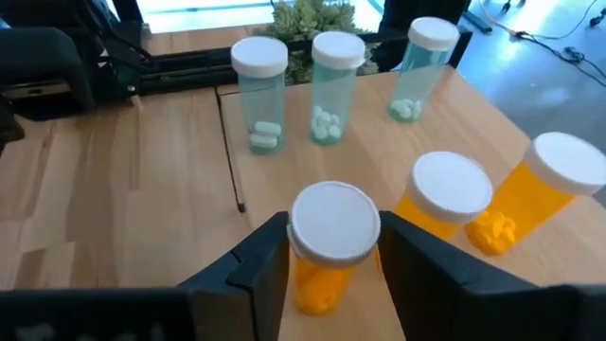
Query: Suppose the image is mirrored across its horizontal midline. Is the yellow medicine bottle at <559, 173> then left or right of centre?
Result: right
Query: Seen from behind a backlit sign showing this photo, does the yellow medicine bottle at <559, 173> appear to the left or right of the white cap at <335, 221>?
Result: left
